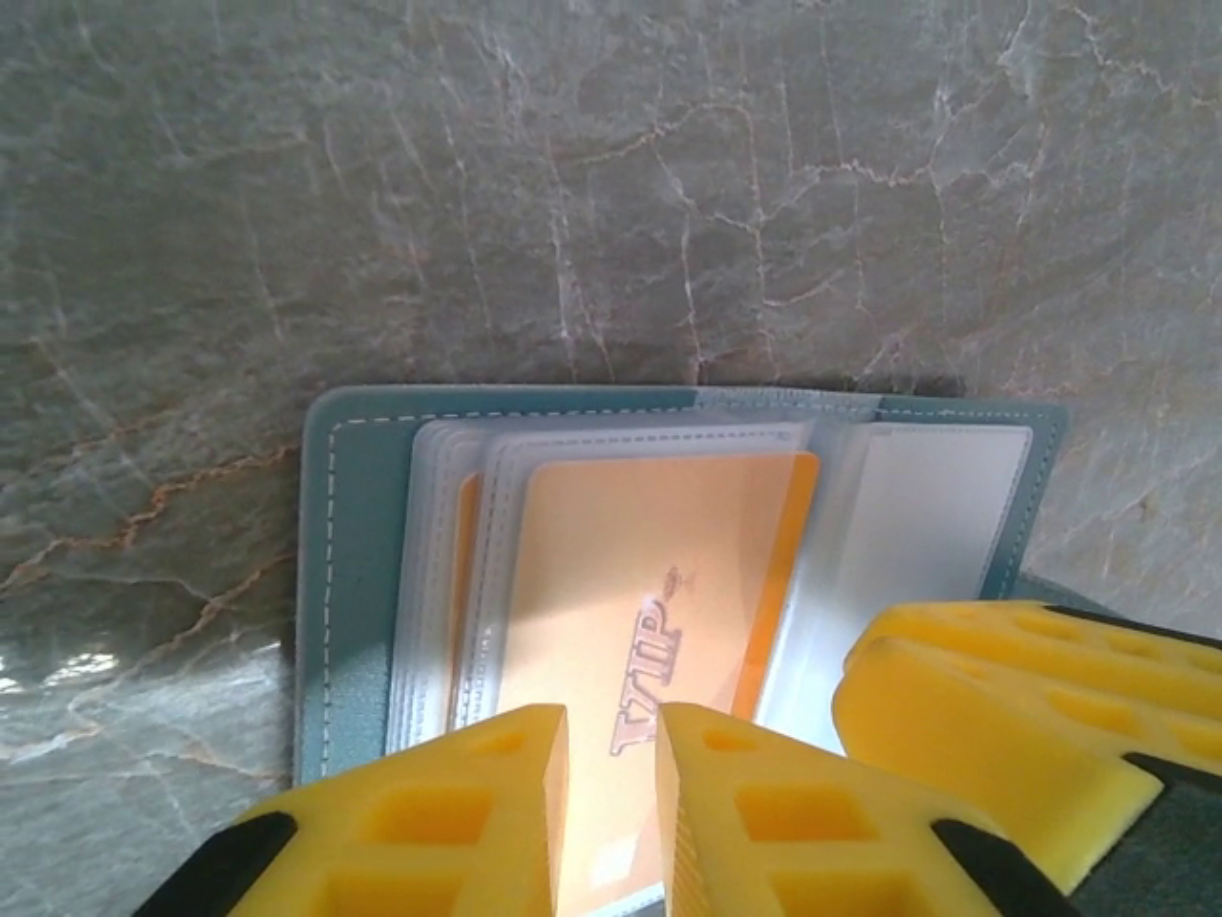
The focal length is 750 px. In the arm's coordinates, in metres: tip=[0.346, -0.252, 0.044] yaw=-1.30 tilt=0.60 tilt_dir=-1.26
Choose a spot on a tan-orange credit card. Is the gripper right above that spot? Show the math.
Tan-orange credit card: pixel (655, 562)
Going straight down, the gripper lands at: (539, 658)
Gap right in the picture ≈ 0.020 m
Gap up in the picture ≈ 0.010 m
Picture right, in the arm's axes = (cos(yaw), sin(yaw)) = (cos(-1.30), sin(-1.30)) = (0.267, -0.964)
Picture up, in the arm's axes = (-sin(yaw), cos(yaw)) = (0.964, 0.267)
Move = gap right × picture right + gap up × picture up = 0.020 × (0.267, -0.964) + 0.010 × (0.964, 0.267) = (0.015, -0.017) m
Target = tip + move = (0.346, -0.252) + (0.015, -0.017) = (0.361, -0.269) m
Length of the move = √(0.015² + (-0.017)²) = 0.023 m
Lined up (within 0.02 m)? 0.023 ≥ 0.02, so no
